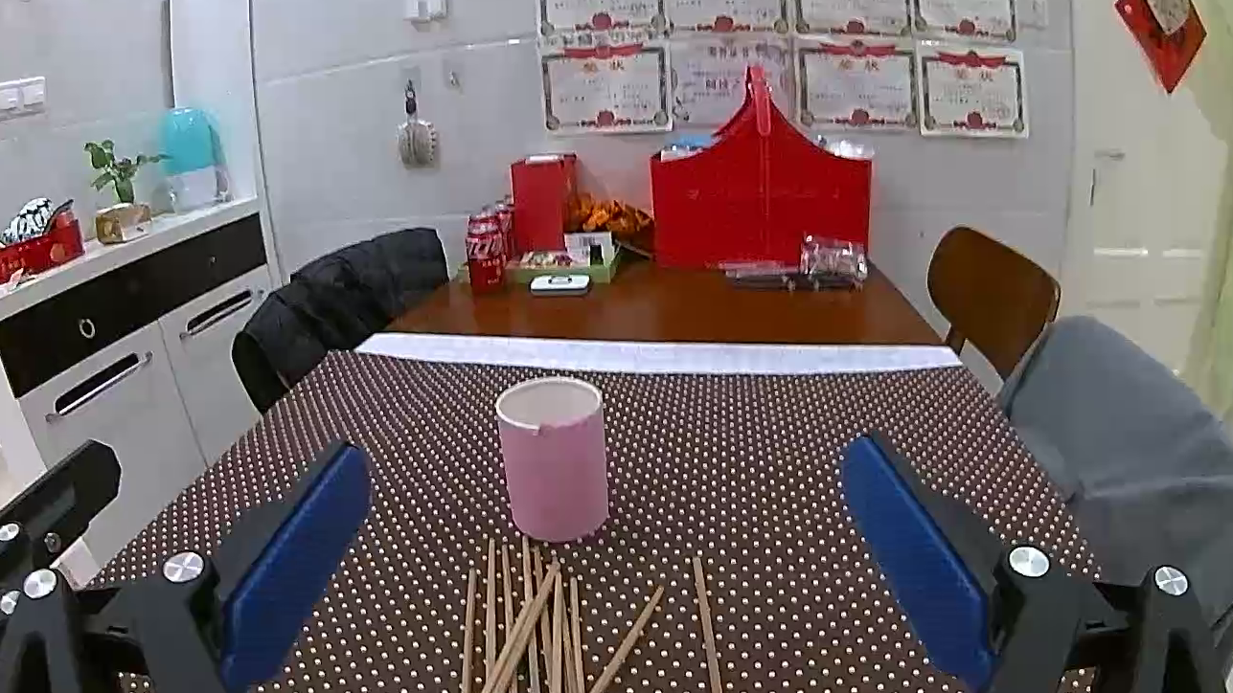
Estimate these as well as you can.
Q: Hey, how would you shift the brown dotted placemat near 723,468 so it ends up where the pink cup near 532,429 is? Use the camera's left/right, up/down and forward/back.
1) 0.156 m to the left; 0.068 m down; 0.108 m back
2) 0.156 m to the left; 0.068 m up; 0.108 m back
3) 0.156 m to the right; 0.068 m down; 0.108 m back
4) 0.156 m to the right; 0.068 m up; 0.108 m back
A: 2
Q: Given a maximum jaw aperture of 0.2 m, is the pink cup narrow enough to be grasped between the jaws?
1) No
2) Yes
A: 2
